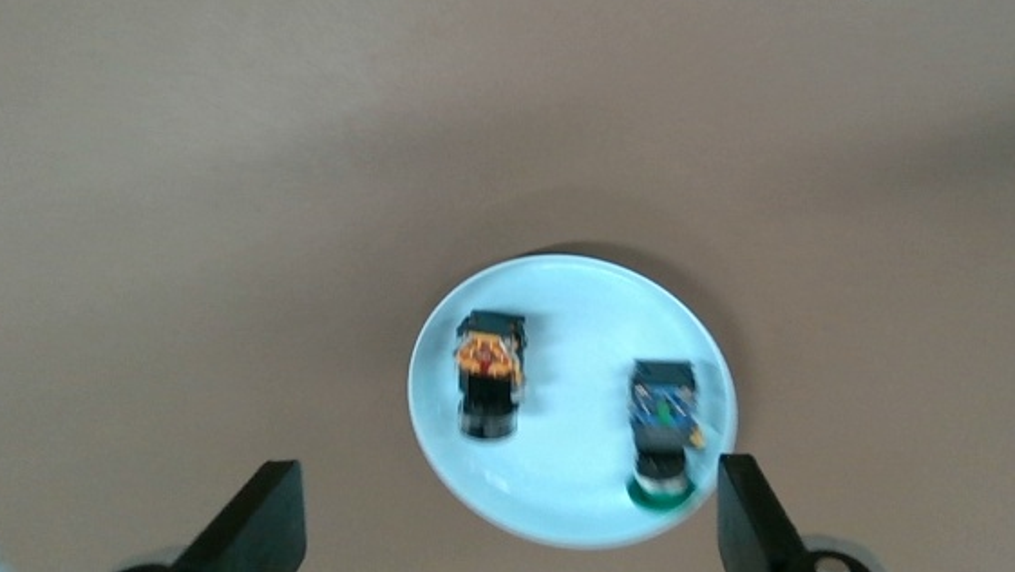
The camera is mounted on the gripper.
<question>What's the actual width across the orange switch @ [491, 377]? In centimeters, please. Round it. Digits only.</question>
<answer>4</answer>
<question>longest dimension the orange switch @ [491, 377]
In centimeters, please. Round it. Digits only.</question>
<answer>7</answer>
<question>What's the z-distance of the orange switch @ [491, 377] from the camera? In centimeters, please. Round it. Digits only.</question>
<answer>39</answer>
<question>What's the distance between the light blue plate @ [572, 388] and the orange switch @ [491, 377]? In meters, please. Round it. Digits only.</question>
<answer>0.05</answer>
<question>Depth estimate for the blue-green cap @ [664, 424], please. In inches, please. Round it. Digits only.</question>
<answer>15</answer>
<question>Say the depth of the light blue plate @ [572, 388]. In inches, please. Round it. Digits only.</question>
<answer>16</answer>
